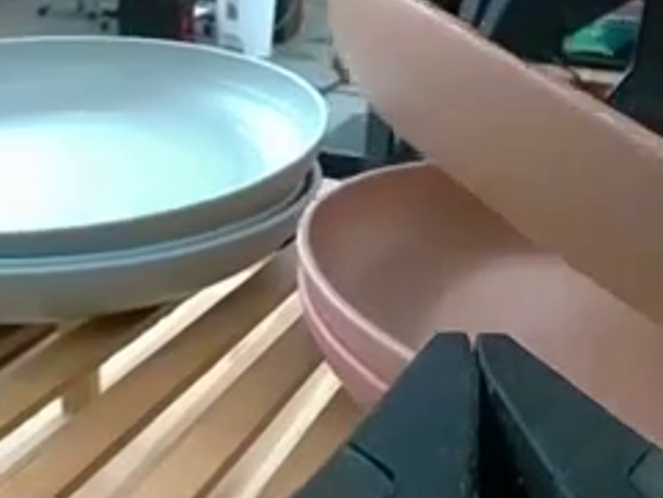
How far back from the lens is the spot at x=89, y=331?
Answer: Around 10.5 inches.
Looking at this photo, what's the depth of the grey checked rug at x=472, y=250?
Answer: Not in this picture.
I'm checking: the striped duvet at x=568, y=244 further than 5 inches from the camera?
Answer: Not in this picture.
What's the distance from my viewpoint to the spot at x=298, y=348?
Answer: Around 10.5 inches.
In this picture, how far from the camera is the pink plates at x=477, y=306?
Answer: Around 9.4 inches.
